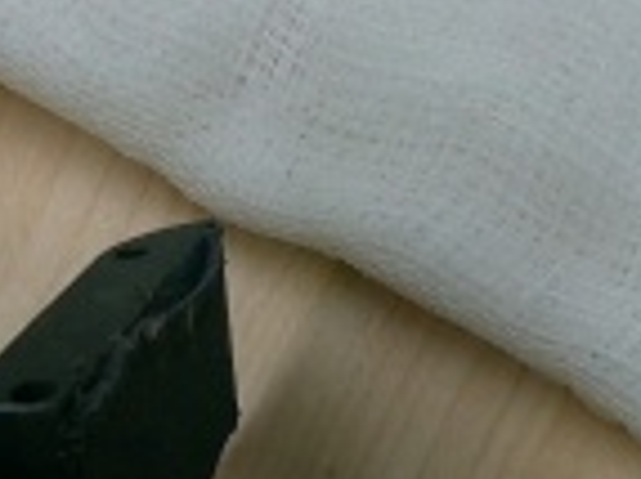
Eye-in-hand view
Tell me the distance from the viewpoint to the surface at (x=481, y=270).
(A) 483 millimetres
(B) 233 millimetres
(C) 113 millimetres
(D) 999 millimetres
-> C
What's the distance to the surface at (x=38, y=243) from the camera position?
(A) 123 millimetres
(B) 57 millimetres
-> A
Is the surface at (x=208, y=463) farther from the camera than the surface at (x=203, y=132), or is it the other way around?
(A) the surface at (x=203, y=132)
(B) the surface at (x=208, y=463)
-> A
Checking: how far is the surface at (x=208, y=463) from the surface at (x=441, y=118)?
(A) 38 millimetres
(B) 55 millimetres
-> B
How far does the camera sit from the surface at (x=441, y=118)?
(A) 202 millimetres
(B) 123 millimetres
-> B
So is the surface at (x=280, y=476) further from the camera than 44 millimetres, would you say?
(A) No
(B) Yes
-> B
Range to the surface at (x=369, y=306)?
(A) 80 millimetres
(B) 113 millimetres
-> B
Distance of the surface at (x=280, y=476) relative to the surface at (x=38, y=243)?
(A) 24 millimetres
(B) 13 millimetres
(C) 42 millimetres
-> C
